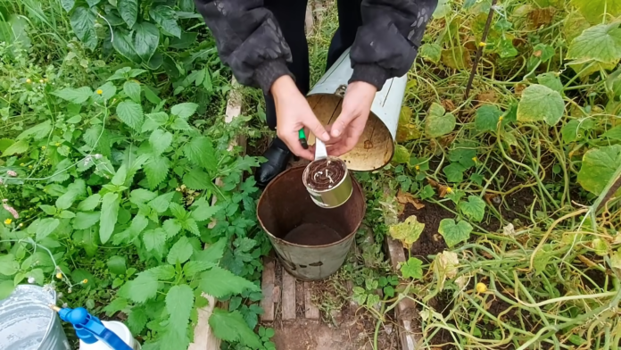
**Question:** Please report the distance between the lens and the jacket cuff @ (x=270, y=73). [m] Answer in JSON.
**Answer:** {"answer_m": 1.26}

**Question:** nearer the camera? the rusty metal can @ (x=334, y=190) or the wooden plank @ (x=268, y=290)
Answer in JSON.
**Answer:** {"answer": "rusty metal can"}

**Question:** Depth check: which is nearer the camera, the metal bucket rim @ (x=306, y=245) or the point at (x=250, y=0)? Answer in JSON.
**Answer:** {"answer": "point at (x=250, y=0)"}

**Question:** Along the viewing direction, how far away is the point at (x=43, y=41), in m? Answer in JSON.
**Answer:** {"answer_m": 2.04}

